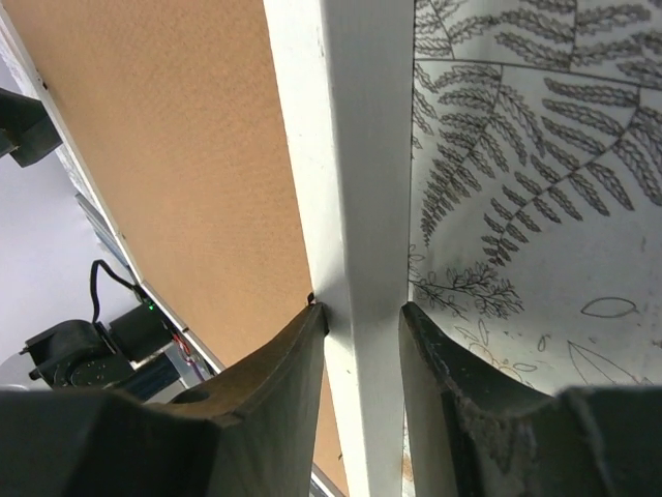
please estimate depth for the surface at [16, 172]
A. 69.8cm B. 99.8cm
A
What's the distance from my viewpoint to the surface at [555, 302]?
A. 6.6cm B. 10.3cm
B
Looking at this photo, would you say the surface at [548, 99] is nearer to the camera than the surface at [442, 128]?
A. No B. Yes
B
